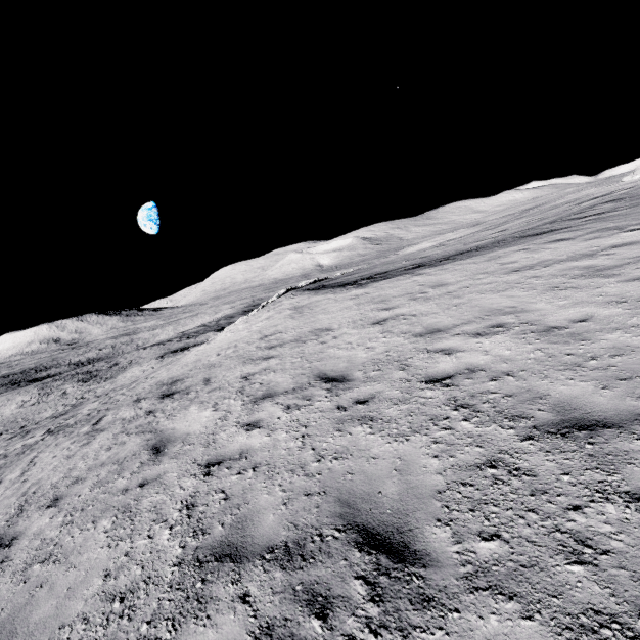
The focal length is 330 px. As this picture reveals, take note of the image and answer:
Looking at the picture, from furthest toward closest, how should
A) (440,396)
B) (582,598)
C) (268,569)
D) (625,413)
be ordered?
(440,396)
(625,413)
(268,569)
(582,598)

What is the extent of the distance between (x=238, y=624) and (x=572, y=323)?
6478mm

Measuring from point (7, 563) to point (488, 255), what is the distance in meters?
14.5

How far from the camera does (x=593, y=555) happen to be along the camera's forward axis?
7.75 ft

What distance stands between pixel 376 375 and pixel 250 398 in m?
3.19

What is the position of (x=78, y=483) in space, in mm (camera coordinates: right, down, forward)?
(-5168, 3493, 7050)

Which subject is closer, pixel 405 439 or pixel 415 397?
pixel 405 439

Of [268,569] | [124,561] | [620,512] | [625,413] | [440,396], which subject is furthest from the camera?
[440,396]

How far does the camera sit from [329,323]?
11530mm

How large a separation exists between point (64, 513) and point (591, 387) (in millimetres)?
8507

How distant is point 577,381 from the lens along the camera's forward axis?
14.0 feet

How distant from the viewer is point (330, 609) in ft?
8.57

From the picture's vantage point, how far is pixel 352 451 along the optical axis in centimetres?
456

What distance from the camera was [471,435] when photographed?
4011mm

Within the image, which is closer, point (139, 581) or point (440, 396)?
point (139, 581)

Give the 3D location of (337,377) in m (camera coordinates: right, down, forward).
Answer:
(0.39, 1.27, 7.15)

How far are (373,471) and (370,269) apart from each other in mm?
23605

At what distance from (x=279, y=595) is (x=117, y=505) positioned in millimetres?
3997

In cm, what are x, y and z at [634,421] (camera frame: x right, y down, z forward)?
(324, 105, 335)

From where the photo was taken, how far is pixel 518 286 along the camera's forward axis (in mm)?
8337

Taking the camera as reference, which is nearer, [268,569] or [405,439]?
[268,569]

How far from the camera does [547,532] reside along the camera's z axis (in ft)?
8.64

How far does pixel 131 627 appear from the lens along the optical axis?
309 cm
